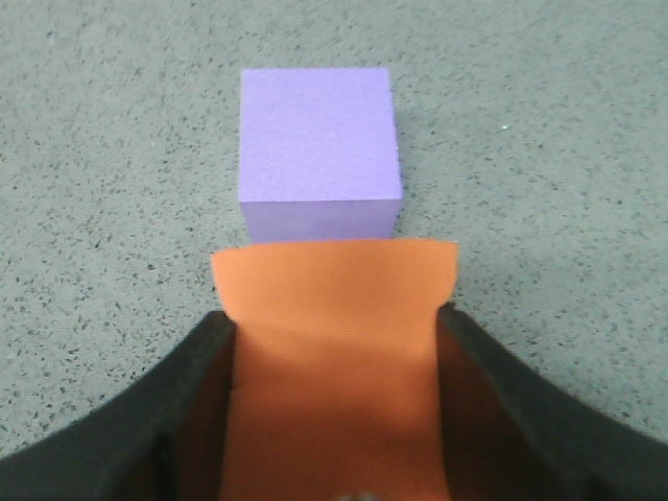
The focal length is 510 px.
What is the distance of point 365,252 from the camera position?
113 millimetres

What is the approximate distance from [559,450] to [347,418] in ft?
0.164

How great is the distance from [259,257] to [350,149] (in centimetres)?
9.4

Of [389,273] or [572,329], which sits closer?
[389,273]

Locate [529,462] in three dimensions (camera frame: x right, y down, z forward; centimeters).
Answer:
(2.7, 3.3, 7.1)

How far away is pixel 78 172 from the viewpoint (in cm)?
25.6

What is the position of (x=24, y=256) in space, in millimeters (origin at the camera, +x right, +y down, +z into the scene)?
(-143, 13, 238)

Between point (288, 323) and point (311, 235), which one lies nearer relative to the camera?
point (288, 323)

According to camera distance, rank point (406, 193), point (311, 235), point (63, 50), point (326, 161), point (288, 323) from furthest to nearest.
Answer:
point (63, 50)
point (406, 193)
point (311, 235)
point (326, 161)
point (288, 323)

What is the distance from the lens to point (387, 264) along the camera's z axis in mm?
113

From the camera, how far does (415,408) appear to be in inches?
4.31

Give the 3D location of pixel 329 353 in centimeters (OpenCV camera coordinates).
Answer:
(-0.1, 2.7, 11.0)

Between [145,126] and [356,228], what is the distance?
0.133m

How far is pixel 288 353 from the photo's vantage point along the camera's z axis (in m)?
0.110

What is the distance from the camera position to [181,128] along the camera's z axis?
268 mm

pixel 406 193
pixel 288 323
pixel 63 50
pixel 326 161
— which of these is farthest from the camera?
pixel 63 50

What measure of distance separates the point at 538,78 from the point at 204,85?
18.4 centimetres

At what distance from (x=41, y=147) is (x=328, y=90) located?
15.7 cm

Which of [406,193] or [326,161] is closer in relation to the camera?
[326,161]

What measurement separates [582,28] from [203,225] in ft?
0.802

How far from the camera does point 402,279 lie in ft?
0.373

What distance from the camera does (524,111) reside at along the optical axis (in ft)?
0.909

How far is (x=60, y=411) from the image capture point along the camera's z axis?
0.693 ft
